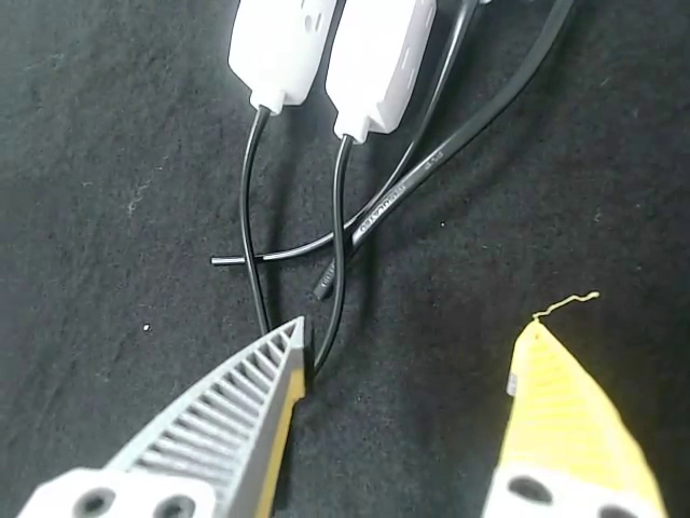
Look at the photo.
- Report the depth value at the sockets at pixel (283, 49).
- It's 17.0 cm away.
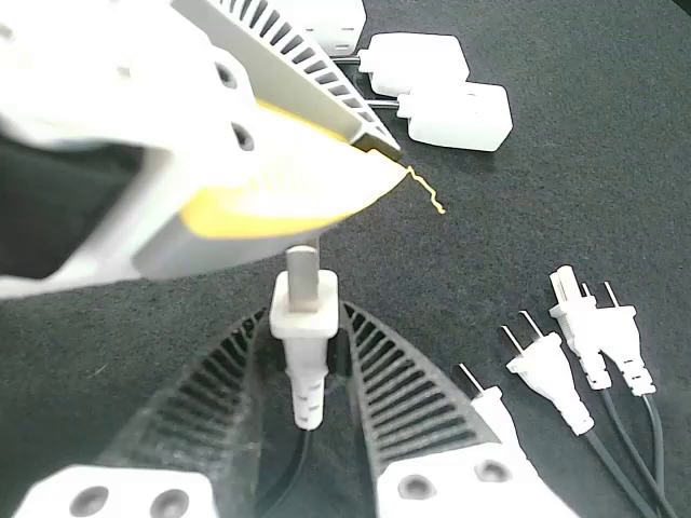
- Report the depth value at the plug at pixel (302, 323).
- It's 11.5 cm away.
